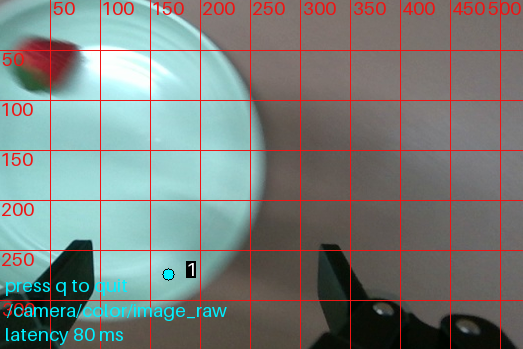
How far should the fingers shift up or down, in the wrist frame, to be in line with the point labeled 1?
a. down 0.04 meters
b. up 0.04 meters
a

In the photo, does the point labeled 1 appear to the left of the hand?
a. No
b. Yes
b

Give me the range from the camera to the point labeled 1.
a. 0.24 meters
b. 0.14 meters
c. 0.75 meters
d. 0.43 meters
a

